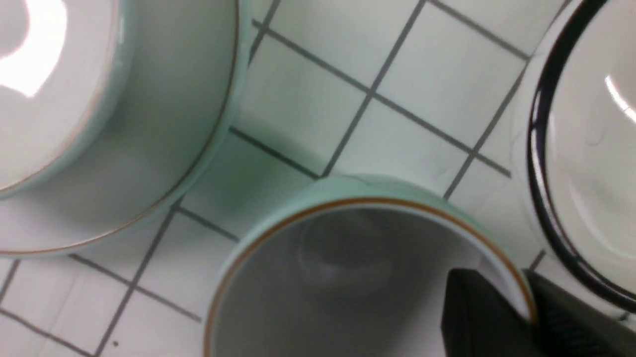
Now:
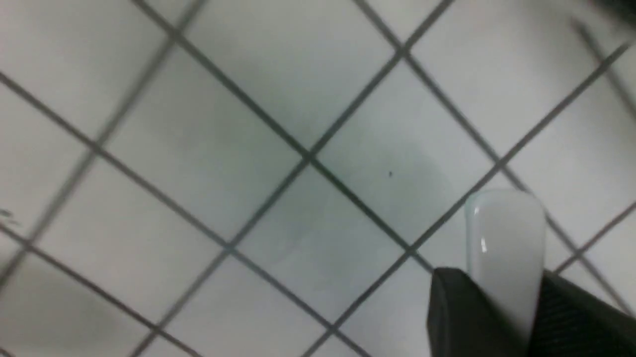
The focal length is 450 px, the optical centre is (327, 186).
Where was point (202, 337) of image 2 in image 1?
out of view
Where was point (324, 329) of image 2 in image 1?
out of view
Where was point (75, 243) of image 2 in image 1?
out of view
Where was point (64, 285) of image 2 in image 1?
out of view
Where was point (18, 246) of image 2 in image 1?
out of view
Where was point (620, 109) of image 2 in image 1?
out of view
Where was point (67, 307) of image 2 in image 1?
out of view
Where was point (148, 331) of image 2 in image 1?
out of view
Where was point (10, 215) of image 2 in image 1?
out of view
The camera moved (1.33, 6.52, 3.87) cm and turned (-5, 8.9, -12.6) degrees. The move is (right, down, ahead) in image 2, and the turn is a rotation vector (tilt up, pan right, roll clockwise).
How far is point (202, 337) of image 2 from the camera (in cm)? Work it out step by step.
Match in image 1: out of view, so can't triangulate
Depth by eye ≈ 18.2 cm
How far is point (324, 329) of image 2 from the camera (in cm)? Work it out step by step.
Match in image 1: out of view, so can't triangulate
Depth by eye ≈ 18.6 cm
